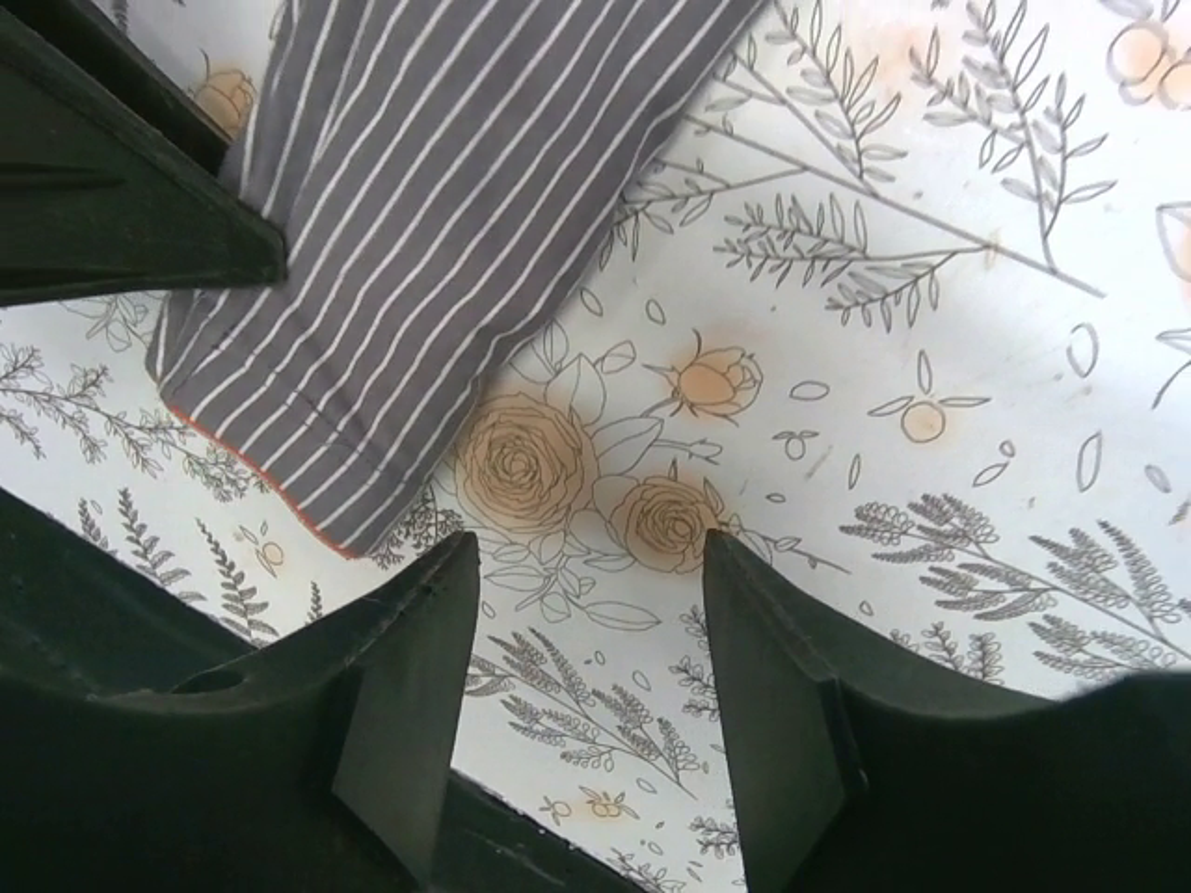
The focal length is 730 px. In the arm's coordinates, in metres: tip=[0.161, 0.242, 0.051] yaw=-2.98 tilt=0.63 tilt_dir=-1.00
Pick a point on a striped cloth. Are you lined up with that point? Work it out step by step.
Striped cloth: at (440, 149)
Where the gripper would land, going straight down: (634, 485)
Error right in the image ≈ -0.041 m
Error up in the image ≈ 0.079 m
Image right, in the arm's axes = (cos(yaw), sin(yaw)) = (cos(-2.98), sin(-2.98)) = (-0.987, -0.161)
Image up, in the arm's axes = (-sin(yaw), cos(yaw)) = (0.161, -0.987)
Move = error right * image right + error up * image up = -0.041 * (-0.987, -0.161) + 0.079 * (0.161, -0.987) = (0.053, -0.071) m
Goal = tip + move = (0.161, 0.242) + (0.053, -0.071) = (0.214, 0.171) m
Distance to move = sqrt(0.053^2 + (-0.071)^2) = 0.089 m
Lined up (within 0.02 m)? 0.089 >= 0.02, so no
